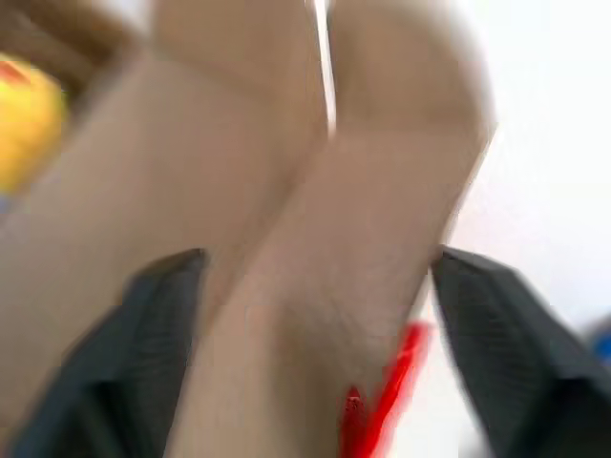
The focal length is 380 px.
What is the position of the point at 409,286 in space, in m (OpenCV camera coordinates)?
(0.031, 0.017, 0.105)

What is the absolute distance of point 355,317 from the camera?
112mm

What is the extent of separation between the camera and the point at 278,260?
0.455ft

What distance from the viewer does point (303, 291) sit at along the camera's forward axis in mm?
124

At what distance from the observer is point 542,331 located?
64 mm

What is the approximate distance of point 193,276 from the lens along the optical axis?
92mm

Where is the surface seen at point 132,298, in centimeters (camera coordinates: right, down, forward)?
(-3.1, 1.3, 7.0)

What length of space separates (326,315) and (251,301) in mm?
31

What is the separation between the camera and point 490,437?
0.07 metres

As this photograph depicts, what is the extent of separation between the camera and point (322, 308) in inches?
4.61

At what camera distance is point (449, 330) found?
0.304 feet

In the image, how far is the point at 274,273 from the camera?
0.14 m

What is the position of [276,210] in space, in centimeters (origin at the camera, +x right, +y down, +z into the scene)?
(-1.0, -0.7, 15.7)
